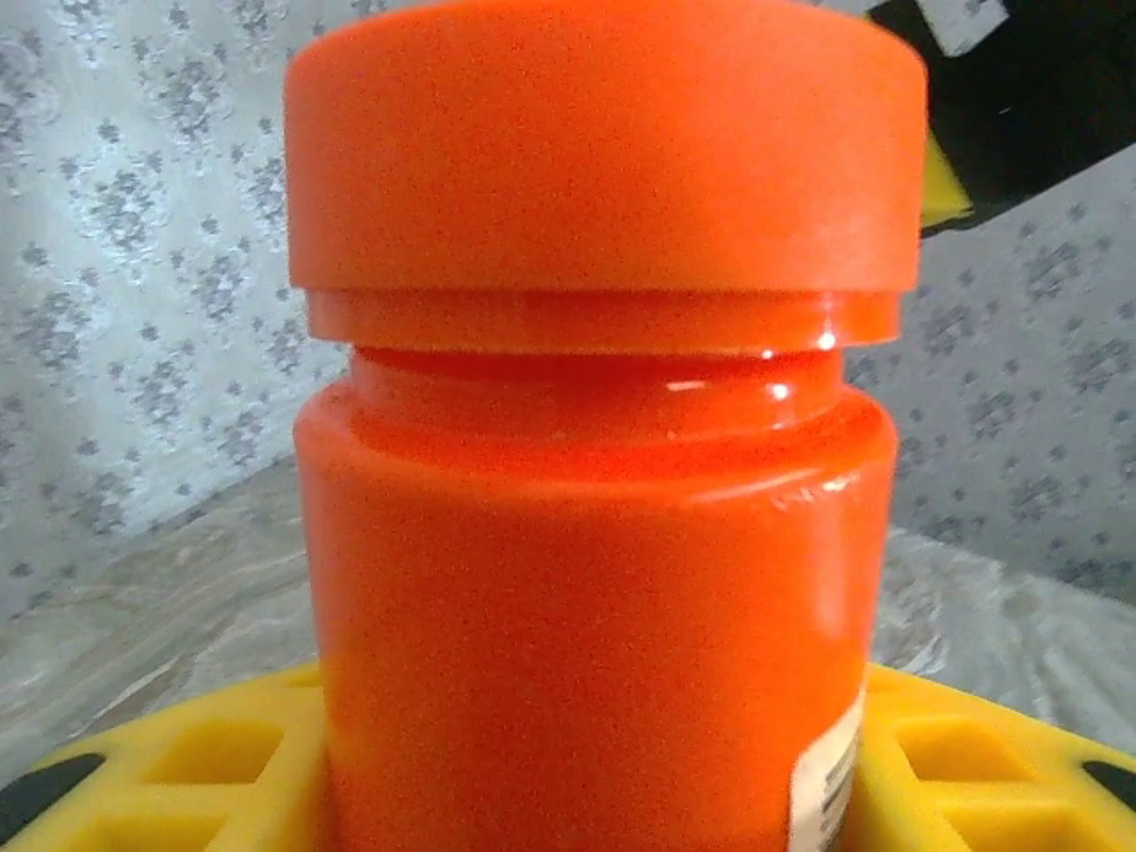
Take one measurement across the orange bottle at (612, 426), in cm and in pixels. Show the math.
Physical size: about 4.8 cm
Opposite edges: (297, 426), (891, 426)
Apparent size = 891 - 297 = 594 px
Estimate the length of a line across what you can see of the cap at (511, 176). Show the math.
Physical size: about 4.7 cm
Opposite edges: (288, 176), (920, 176)
Apparent size = 920 - 288 = 632 px
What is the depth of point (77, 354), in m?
0.442
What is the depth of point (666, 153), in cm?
4.1
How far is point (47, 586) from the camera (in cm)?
46.6
